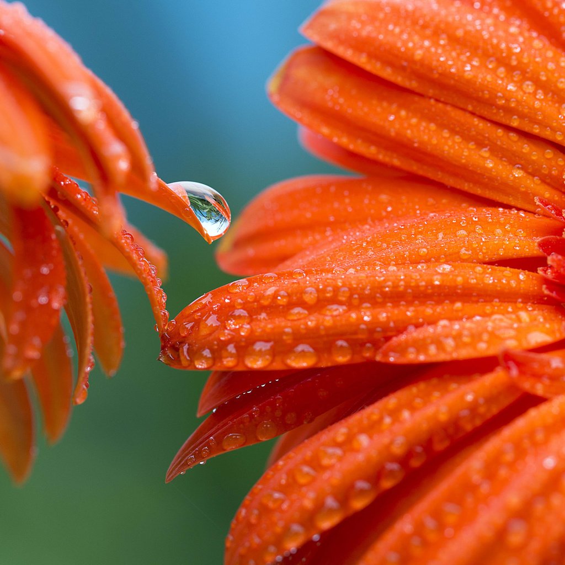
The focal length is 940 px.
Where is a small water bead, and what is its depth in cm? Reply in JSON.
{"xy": [206, 207], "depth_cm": 7.6}
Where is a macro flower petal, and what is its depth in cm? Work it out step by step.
Pixel: (351, 313)
Endpoints: (164, 333), (560, 308)
Span in pixels = sqrt((560 - 164)^2 + (333 - 308)^2) = 397 px
True span ≈ 2.8 cm
Depth = focal length * true span / span in pixels = 940 * 2.8 / 397 = 6.6 cm
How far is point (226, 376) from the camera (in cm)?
7.2
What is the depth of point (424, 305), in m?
0.07
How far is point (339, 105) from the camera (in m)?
0.08
